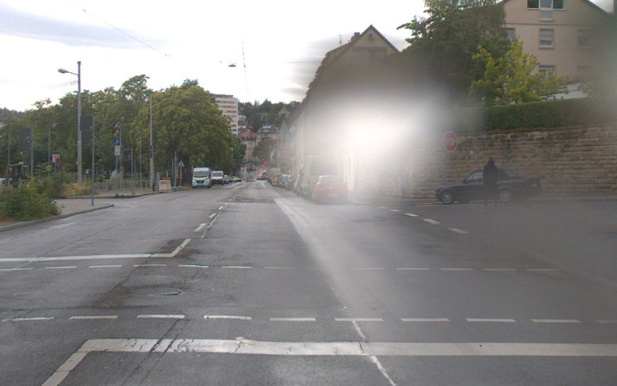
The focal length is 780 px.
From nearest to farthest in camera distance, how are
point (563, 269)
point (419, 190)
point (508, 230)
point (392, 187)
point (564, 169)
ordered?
1. point (563, 269)
2. point (508, 230)
3. point (564, 169)
4. point (419, 190)
5. point (392, 187)

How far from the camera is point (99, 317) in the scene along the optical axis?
8.31 m

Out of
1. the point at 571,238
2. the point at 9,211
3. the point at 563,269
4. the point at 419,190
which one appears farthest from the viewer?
the point at 419,190

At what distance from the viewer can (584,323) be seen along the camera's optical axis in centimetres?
840

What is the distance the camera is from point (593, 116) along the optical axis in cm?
3441

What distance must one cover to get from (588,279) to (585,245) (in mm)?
3975

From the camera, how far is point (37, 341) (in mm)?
7155

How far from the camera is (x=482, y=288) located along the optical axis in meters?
10.8

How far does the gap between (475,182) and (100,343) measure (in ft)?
88.1

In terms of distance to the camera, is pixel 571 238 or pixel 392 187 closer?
pixel 571 238

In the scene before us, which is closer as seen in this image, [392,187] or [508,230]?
[508,230]

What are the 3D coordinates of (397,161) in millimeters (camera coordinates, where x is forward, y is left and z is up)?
(45101, -5128, 1709)

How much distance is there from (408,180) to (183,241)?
25.5m

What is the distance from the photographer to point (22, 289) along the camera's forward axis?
10.3 meters

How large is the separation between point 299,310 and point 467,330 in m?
1.97

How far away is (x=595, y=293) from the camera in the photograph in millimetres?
10496

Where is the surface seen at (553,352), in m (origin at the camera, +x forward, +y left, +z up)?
(7.03, -2.16, -1.34)

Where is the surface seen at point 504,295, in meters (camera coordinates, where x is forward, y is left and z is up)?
(10.08, -2.50, -1.24)

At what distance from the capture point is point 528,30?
64.9 m

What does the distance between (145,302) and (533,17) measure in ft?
201

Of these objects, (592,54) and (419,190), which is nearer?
(419,190)

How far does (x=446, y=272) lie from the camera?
12.5m

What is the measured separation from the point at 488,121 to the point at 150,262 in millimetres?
27622
